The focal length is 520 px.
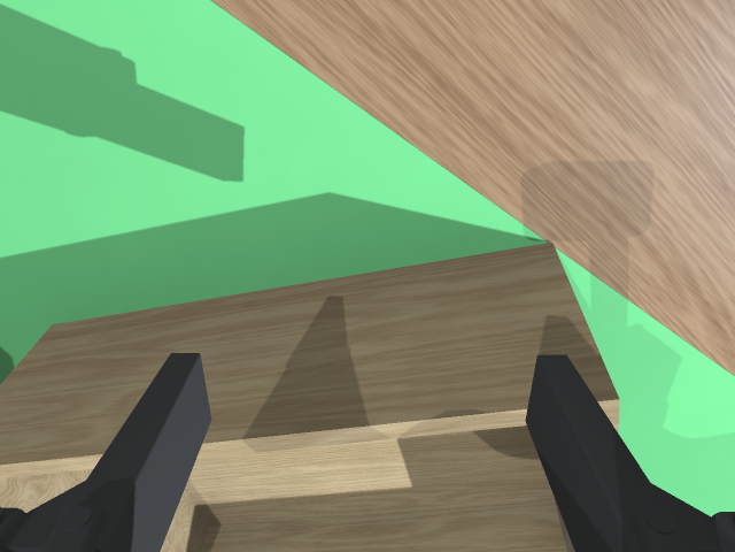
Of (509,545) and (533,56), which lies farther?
(509,545)

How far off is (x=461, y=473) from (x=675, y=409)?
12.4 cm

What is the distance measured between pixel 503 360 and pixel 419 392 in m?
0.030

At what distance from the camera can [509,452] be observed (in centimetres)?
30.2

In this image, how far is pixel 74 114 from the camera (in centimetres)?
20.5

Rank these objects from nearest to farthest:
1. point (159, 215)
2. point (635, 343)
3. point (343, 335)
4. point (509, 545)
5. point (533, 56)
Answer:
point (533, 56), point (343, 335), point (159, 215), point (635, 343), point (509, 545)

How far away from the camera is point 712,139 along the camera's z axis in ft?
0.637

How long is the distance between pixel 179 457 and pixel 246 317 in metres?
0.116

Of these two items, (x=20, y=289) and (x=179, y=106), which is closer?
(x=179, y=106)

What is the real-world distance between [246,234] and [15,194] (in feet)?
0.335

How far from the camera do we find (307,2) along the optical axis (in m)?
0.177

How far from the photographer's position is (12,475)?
19.7 centimetres

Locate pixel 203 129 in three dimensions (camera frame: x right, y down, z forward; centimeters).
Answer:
(-6.5, -5.8, 20.5)

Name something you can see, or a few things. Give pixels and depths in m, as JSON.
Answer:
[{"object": "bin", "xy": [324, 392], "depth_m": 0.183}]

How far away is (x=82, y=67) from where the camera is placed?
0.194 m

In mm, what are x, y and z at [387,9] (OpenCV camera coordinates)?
(7, -91, 177)

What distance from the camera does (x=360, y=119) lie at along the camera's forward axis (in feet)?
0.650

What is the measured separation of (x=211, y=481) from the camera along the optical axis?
1.113ft
